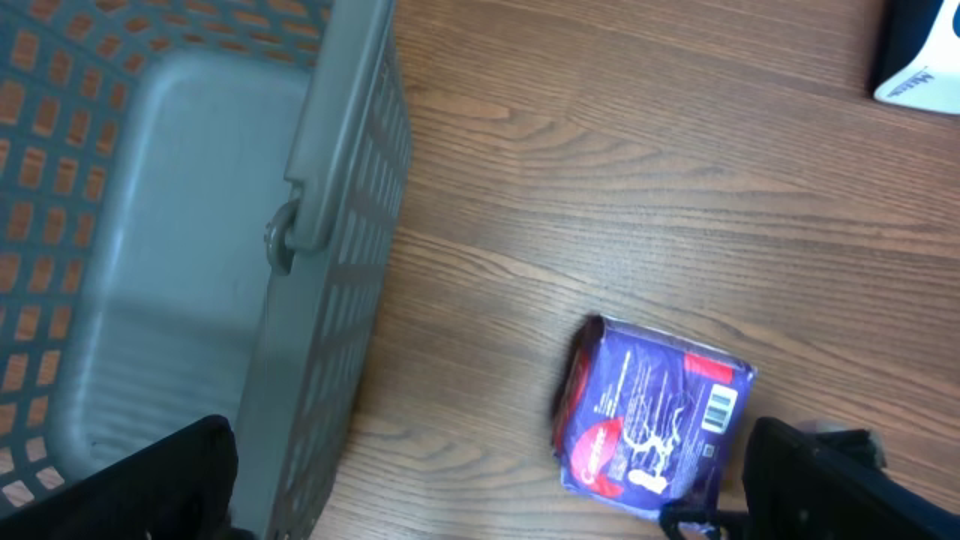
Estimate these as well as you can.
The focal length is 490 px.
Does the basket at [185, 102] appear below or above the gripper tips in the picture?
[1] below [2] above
[2] above
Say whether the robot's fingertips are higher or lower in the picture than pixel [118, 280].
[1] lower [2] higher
[1] lower
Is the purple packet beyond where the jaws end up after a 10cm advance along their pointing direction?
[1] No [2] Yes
[2] Yes
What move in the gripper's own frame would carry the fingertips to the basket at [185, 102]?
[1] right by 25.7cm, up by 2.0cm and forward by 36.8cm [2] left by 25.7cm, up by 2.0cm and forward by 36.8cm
[2] left by 25.7cm, up by 2.0cm and forward by 36.8cm
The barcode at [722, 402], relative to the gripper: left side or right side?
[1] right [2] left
[1] right
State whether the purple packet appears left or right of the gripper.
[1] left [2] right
[2] right
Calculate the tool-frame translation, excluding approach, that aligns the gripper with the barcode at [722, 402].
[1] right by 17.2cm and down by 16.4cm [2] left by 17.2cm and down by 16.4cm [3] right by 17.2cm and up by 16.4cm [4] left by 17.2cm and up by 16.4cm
[1] right by 17.2cm and down by 16.4cm
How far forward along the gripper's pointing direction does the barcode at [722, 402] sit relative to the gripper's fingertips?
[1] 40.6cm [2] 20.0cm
[2] 20.0cm
